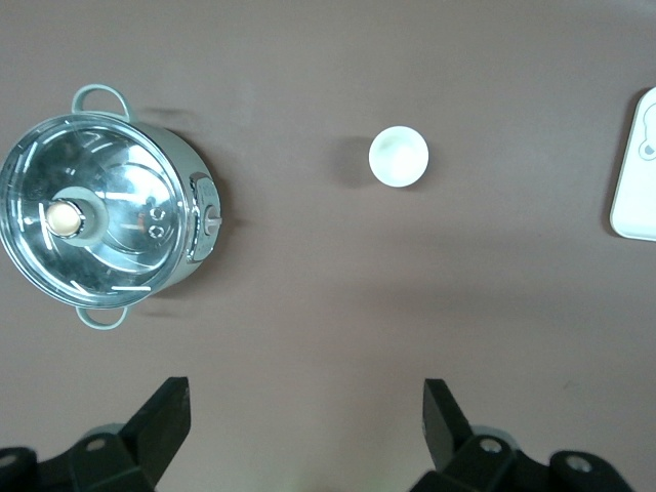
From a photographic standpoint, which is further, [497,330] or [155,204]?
[497,330]

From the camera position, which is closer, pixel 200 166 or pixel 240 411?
pixel 200 166

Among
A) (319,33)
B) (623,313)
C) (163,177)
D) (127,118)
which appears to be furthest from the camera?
(623,313)

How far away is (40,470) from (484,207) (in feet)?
1.980

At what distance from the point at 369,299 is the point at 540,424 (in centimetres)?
36.2

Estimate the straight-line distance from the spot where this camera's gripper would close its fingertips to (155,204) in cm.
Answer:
45.3

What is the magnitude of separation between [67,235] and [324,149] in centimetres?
35.3

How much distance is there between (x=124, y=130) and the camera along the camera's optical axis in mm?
474

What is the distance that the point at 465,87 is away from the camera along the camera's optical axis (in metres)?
0.579

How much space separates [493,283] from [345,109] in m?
0.353

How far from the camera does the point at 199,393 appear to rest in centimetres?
66.8

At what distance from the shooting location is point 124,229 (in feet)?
1.771

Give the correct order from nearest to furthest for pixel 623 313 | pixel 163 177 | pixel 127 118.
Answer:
1. pixel 127 118
2. pixel 163 177
3. pixel 623 313

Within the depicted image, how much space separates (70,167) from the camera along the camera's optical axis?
513mm

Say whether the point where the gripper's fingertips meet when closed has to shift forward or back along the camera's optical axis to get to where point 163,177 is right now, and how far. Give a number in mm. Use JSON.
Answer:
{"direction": "forward", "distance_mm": 366}

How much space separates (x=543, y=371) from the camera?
646mm

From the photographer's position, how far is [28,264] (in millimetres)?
497

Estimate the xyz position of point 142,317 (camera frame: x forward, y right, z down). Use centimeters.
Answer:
(64.9, -30.9, 11.0)

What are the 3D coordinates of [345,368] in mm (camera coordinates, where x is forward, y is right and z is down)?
(654, 24, 195)

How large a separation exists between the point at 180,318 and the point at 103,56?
413 millimetres

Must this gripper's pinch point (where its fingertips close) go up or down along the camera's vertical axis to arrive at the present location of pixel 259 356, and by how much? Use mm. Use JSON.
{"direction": "down", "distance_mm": 112}

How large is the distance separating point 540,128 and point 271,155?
1.326 feet

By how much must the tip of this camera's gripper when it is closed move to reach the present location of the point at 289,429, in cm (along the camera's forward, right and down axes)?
(51.1, -6.1, 24.4)

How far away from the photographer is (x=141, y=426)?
117mm

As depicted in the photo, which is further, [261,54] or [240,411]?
[240,411]

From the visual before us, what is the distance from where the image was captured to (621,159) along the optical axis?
589 mm

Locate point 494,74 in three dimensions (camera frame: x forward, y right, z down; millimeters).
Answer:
(575, 238, -257)
